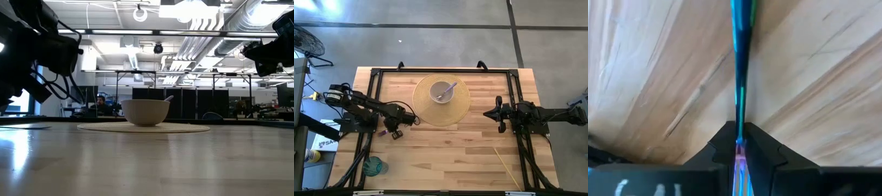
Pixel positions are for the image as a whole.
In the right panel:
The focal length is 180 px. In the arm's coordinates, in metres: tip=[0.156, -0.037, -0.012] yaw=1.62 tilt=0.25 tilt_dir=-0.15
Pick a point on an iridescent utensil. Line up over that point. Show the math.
Iridescent utensil: at (741, 65)
Spot straight below the gripper: (743, 123)
Offset right in the picture: about -0.004 m
Offset up in the picture: about 0.043 m
Picture right, in the arm's axes = (cos(yaw), sin(yaw)) = (cos(1.62), sin(1.62)) = (-0.049, 0.999)
Picture up, in the arm's axes = (-sin(yaw), cos(yaw)) = (-0.999, -0.049)
Move = offset right * picture right + offset up * picture up = -0.004 * (-0.049, 0.999) + 0.043 * (-0.999, -0.049) = (-0.043, -0.006) m
Goal = tip + move = (0.156, -0.037) + (-0.043, -0.006) = (0.113, -0.043) m
Length of the move = sqrt((-0.043)^2 + (-0.006)^2) = 0.043 m
Lined up before the move (within 0.02 m)? 0.043 >= 0.02, so no
